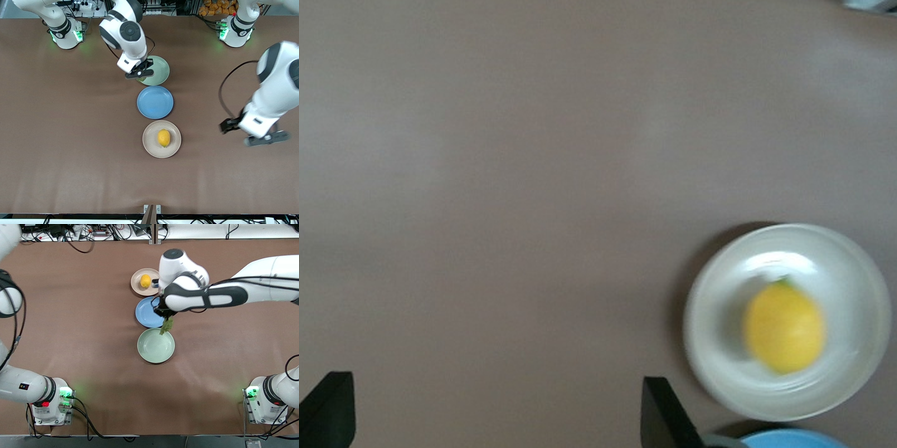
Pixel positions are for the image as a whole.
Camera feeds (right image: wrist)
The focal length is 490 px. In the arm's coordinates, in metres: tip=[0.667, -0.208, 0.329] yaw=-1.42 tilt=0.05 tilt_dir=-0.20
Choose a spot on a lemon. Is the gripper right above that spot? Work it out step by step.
Lemon: pixel (784, 328)
Where the gripper would land: (515, 264)
Gap right in the image ≈ 0.241 m
Gap up in the image ≈ -0.055 m
Image right, in the arm's axes = (cos(yaw), sin(yaw)) = (cos(-1.42), sin(-1.42)) = (0.150, -0.989)
Image up, in the arm's axes = (-sin(yaw), cos(yaw)) = (0.989, 0.150)
Move = gap right × image right + gap up × image up = 0.241 × (0.150, -0.989) + (-0.055) × (0.989, 0.150) = (-0.018, -0.247) m
New position = tip + move = (0.667, -0.208) + (-0.018, -0.247) = (0.649, -0.455) m
Distance to move = √((-0.018)² + (-0.247)²) = 0.248 m
Lined up (within 0.02 m)? 0.248 ≥ 0.02, so no
